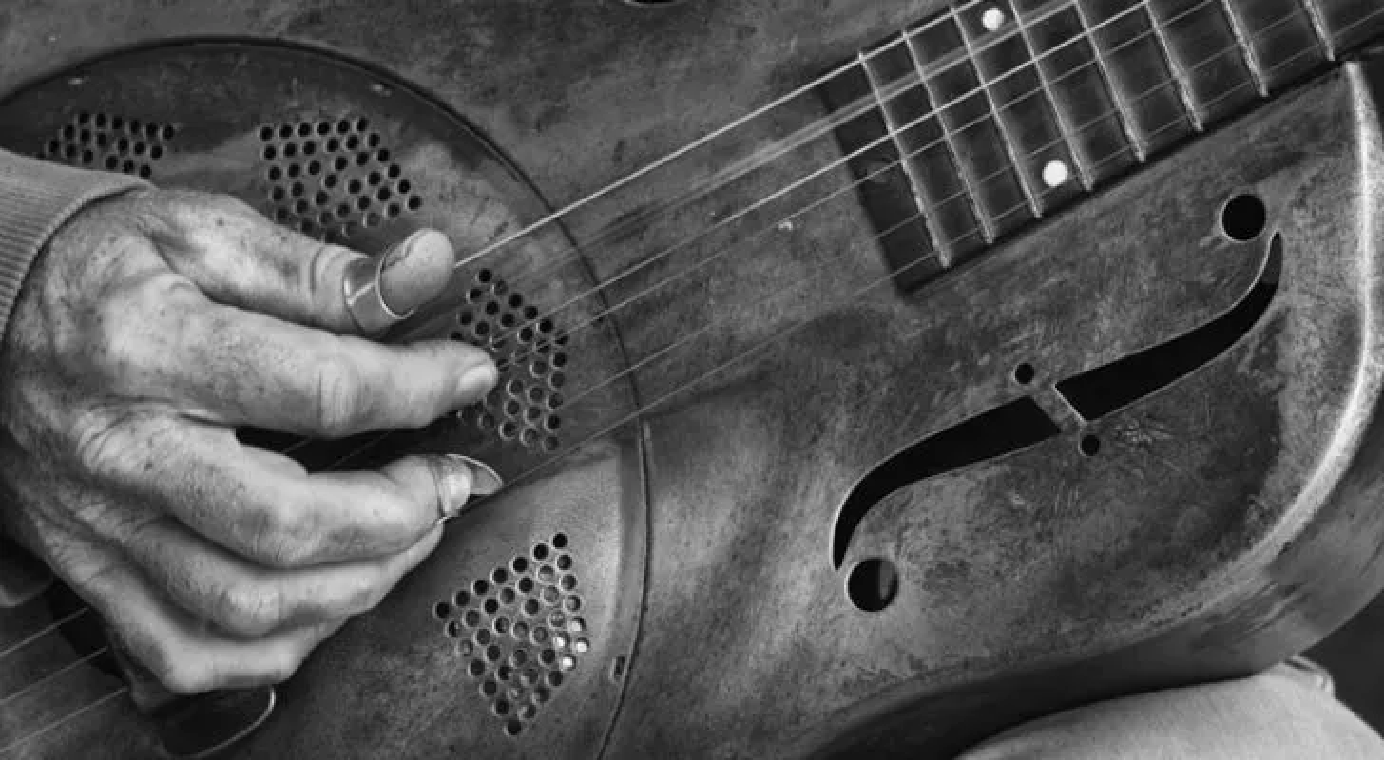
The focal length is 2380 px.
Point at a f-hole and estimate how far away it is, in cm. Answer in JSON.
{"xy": [1075, 388], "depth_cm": 67.8}
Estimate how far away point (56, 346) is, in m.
0.661
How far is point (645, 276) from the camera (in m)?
0.702
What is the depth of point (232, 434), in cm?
65.7
